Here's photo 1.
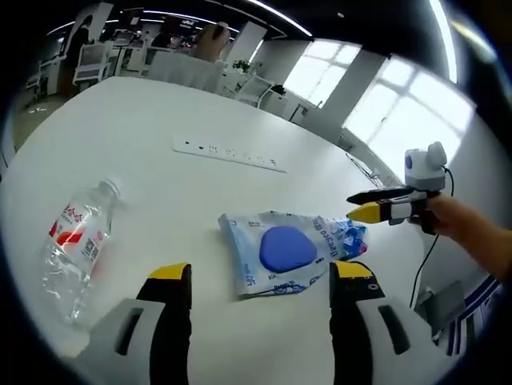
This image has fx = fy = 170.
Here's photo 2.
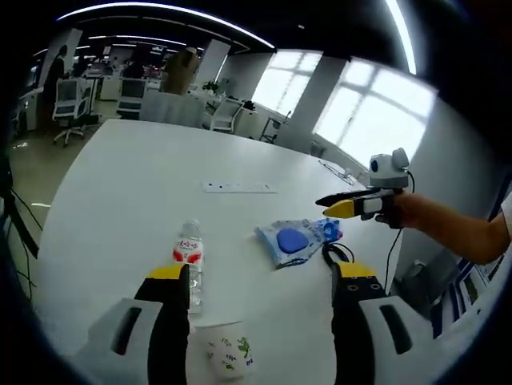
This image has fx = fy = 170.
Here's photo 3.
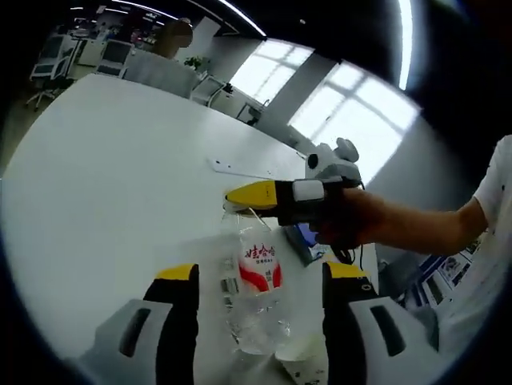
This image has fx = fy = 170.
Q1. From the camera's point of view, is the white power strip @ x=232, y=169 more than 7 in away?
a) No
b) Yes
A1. b

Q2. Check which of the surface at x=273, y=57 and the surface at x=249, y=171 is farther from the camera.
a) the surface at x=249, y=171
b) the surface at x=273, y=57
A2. b

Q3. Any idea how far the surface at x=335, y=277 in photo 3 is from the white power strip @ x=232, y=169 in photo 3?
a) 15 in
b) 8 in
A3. a

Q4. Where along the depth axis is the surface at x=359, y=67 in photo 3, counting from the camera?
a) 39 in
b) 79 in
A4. b

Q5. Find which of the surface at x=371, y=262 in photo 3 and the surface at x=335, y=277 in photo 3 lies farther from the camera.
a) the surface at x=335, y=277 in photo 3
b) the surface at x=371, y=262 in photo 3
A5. b

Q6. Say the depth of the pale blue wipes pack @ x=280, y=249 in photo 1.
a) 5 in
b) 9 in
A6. b

